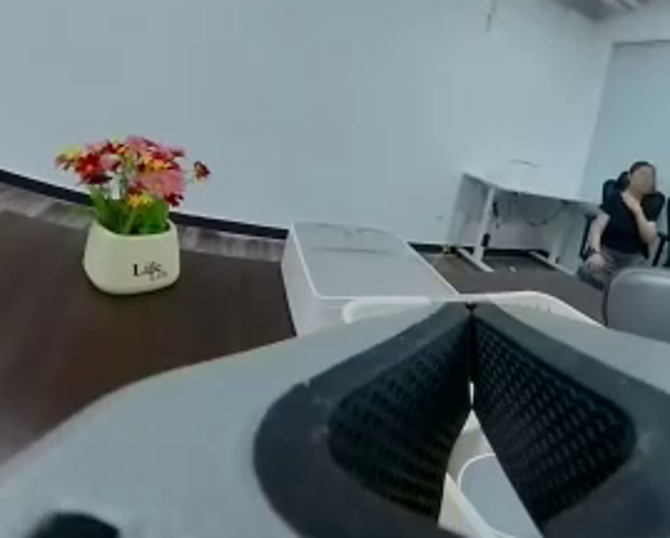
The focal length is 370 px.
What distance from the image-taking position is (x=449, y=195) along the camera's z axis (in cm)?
300.7

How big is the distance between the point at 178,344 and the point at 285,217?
240.7cm

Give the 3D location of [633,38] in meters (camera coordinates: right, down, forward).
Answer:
(2.673, -1.953, 2.215)

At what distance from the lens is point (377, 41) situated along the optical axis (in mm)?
2366

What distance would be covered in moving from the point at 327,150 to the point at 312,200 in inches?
14.94

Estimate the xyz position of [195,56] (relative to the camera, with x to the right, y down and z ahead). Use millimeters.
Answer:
(-982, -1270, 2225)

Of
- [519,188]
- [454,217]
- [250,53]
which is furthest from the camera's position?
[454,217]

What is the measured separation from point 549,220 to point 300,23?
2809 millimetres

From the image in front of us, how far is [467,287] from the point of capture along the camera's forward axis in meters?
0.747

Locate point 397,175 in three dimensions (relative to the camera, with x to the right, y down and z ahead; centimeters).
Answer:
(46.0, -70.2, 284.4)

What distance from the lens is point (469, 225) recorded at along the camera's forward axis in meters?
3.169

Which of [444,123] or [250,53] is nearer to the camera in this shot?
[250,53]

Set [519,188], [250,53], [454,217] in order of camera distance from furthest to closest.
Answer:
[454,217] → [519,188] → [250,53]

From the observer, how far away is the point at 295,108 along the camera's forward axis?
248.4 cm

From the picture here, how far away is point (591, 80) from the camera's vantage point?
2.757 metres

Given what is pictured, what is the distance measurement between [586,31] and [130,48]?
3.967 meters

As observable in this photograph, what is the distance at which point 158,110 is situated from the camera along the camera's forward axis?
2341 mm

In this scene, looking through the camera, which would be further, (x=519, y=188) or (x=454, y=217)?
(x=454, y=217)

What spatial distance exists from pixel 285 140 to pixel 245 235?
0.726 metres

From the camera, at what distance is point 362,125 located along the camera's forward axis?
2.618 m

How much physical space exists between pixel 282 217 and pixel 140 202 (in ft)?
7.880

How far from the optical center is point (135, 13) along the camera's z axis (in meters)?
2.040
